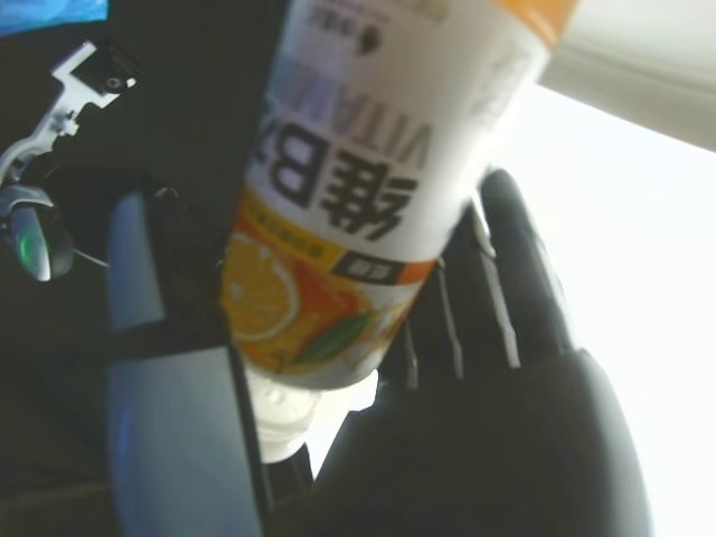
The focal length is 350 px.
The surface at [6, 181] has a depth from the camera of 257 millimeters.
